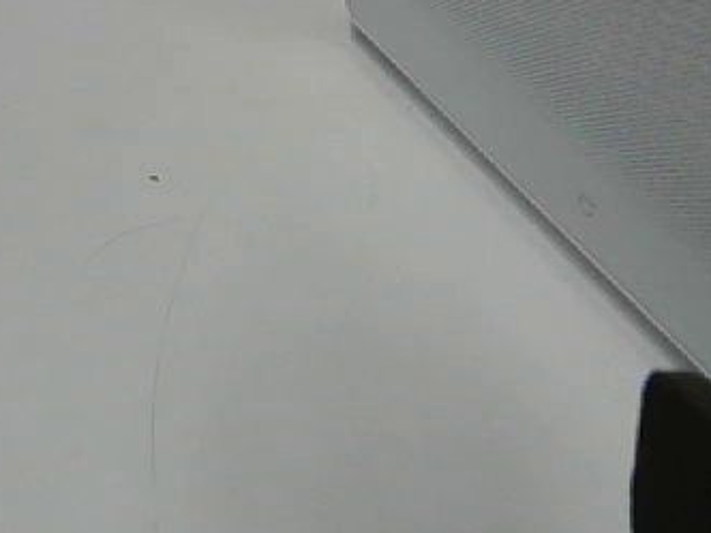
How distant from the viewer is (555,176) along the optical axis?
1.484ft

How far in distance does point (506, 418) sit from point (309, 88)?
0.21 metres

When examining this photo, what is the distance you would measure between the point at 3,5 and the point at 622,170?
0.35m

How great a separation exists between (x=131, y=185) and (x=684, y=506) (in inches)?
16.09

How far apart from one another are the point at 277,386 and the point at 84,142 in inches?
6.66

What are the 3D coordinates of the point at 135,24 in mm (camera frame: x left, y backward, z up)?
(119, -562, 131)

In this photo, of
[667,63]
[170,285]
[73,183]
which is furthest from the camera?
[73,183]

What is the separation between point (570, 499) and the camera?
39.9 centimetres

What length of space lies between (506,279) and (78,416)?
0.617 ft

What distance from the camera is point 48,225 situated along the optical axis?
47.4cm

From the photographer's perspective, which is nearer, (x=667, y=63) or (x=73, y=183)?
(x=667, y=63)

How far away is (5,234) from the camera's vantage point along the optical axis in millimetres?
471

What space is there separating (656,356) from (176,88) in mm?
265

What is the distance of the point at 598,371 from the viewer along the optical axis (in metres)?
0.43

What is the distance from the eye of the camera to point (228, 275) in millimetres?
459

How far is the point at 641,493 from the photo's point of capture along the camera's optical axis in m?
0.12

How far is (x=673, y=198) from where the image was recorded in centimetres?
39.2

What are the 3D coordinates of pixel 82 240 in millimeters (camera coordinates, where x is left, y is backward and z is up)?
(123, -469, 12)

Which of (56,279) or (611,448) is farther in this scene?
(56,279)

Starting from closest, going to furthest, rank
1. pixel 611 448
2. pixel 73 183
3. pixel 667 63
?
pixel 667 63 → pixel 611 448 → pixel 73 183

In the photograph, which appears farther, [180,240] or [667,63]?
[180,240]

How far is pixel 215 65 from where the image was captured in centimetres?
54.4

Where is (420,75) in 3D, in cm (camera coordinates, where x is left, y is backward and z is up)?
(-3.2, -51.3, 9.3)
